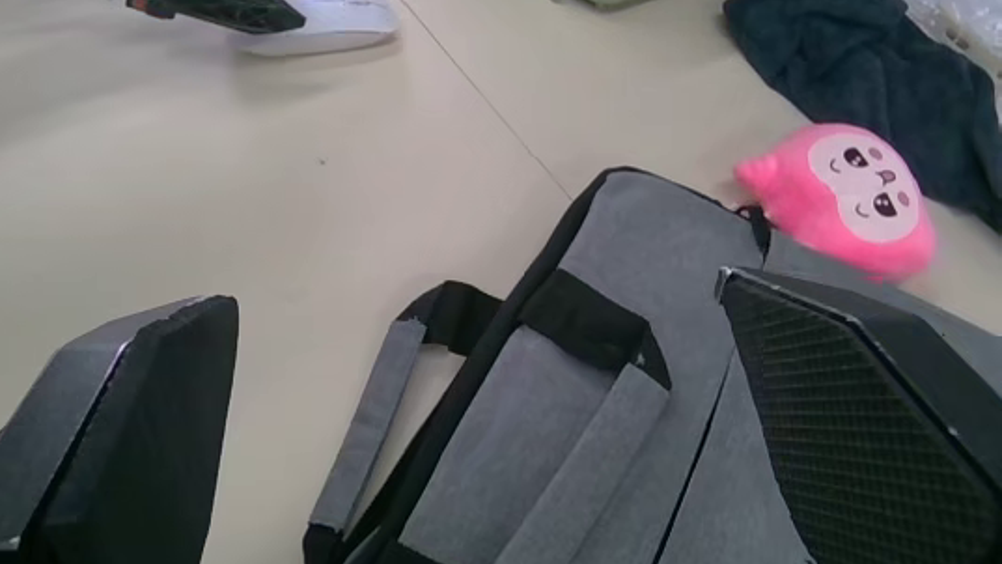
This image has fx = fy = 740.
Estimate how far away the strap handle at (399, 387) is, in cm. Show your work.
Real span: about 13.2 cm
Edges: (305, 536), (465, 285)
Span in the image = sqrt((465 - 305)^2 + (536 - 285)^2) = 298 px
Distance from the camera = focal length * real span / span in the image = 740 * 13.2 / 298 = 32.8 cm
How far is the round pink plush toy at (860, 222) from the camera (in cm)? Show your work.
Real span: about 9.4 cm
Edges: (794, 135), (902, 277)
Span in the image = sqrt((902 - 794)^2 + (277 - 135)^2) = 178 px
Distance from the camera = focal length * real span / span in the image = 740 * 9.4 / 178 = 39.1 cm
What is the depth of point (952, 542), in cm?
6.0
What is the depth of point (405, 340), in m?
0.33
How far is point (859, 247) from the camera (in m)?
0.37
